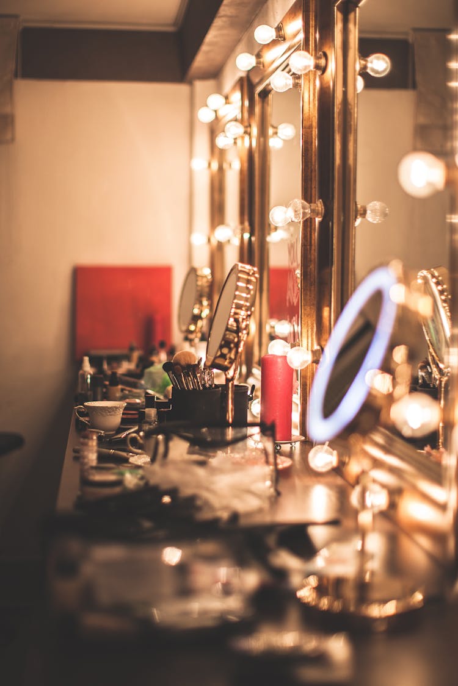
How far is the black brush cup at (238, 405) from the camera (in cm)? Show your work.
Edge pixels: (235, 384), (235, 425)
Real size ~ 11.1 cm
Size in the image = 425 - 384 = 41 px
Focal length ~ 710 px
Depth = focal length * real size / size in the image = 710 * 11.1 / 41 = 192.2 cm
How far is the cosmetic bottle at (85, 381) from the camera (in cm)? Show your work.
Edge pixels: (86, 355), (82, 402)
Real size ~ 19.7 cm
Size in the image = sqrt((86 - 82)**2 + (402 - 355)**2) = 47 px
Depth = focal length * real size / size in the image = 710 * 19.7 / 47 = 297.6 cm
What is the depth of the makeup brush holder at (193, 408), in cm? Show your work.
Edge pixels: (170, 406), (221, 406)
Real size ~ 13.3 cm
Size in the image = 221 - 170 = 51 px
Depth = focal length * real size / size in the image = 710 * 13.3 / 51 = 185.2 cm
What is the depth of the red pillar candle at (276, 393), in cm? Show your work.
Edge pixels: (278, 355), (276, 441)
Real size ~ 23.1 cm
Size in the image = sqrt((278 - 276)**2 + (441 - 355)**2) = 86 px
Depth = focal length * real size / size in the image = 710 * 23.1 / 86 = 190.7 cm
